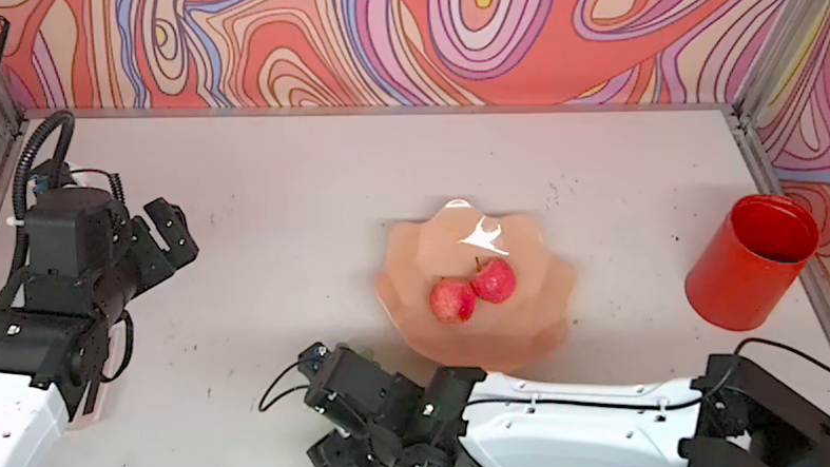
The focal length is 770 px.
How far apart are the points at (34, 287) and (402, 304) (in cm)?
51.2
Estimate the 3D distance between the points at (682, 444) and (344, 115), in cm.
86.7
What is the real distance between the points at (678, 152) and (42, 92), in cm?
101.2
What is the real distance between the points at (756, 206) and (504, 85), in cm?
42.6
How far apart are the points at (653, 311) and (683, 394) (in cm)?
54.4
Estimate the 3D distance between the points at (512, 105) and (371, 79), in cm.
23.6
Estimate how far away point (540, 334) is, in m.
0.956
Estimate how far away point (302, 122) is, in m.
1.285
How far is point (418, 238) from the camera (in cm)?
103.8
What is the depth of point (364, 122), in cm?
127.3
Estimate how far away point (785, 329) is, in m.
0.990
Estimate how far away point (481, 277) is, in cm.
97.5
